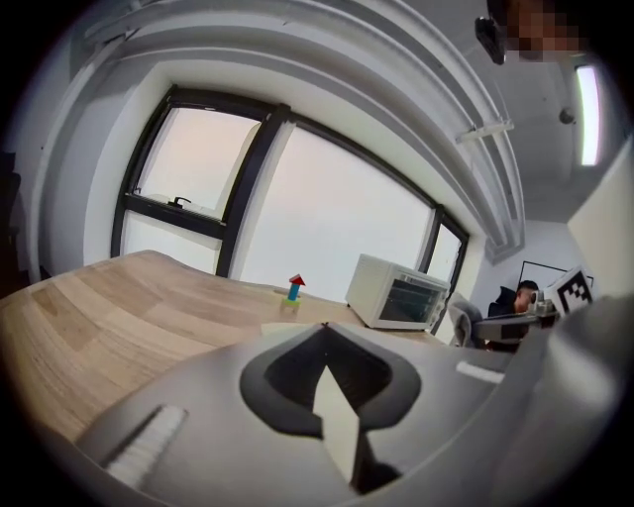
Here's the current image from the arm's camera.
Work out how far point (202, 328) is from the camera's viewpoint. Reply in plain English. Roughly 26.3 cm from the viewpoint.
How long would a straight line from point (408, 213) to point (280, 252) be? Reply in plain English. Estimated: 116.1 cm.
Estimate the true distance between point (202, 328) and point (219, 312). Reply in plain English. Just about 8.0 cm.
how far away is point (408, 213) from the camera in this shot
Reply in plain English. Point (408, 213) sits about 122.7 cm away.
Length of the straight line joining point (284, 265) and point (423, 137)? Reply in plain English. I get 137.1 cm.
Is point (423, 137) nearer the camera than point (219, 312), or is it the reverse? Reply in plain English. point (219, 312)
